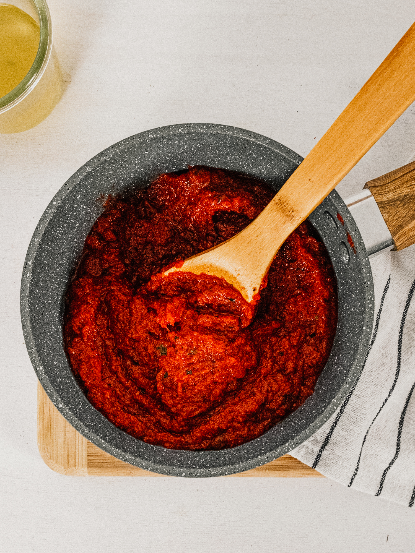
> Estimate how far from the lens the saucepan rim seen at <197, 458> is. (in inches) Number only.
13.6
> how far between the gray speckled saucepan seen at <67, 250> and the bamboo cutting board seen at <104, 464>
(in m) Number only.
0.126
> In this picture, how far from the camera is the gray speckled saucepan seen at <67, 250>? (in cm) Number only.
36.5
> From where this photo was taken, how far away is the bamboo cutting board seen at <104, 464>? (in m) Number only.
0.394
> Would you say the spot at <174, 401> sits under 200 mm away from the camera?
No
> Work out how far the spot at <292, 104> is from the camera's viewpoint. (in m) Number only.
0.421
